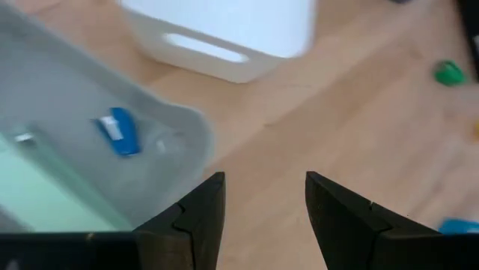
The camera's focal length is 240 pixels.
The blue stapler near column 120, row 135, left or right of the fingertips, and how much in millimeters? Left by 105 mm.
Compute the distance along the gripper's forward axis from the finger tips to the blue stapler near column 120, row 135. (in millimeters) 81 mm.
